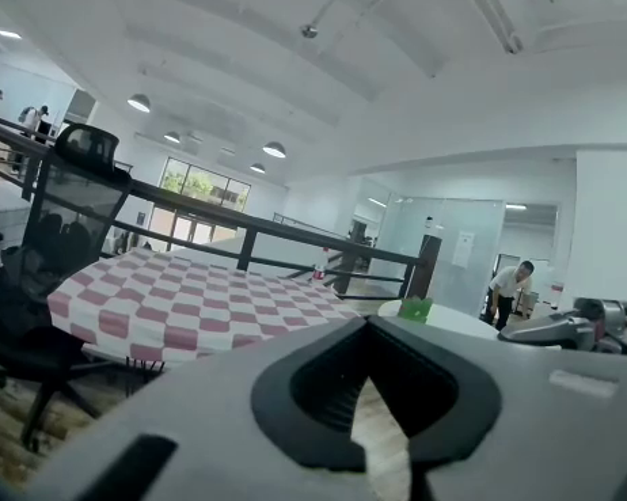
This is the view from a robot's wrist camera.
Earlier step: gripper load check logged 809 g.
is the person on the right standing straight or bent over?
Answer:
Bent forward
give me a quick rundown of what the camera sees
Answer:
A bright white indoor space with a table under a checkered cloth, a black office chair, dark railings, hanging lamps, a person bending over at the right, and a grey surface with a black-rimmed opening up close.
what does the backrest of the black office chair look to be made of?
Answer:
It looks like black mesh on a dark frame.
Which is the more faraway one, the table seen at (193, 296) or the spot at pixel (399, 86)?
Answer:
spot at pixel (399, 86)
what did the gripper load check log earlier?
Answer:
It logged 809 g.
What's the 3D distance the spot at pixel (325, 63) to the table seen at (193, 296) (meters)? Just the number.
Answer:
4.04
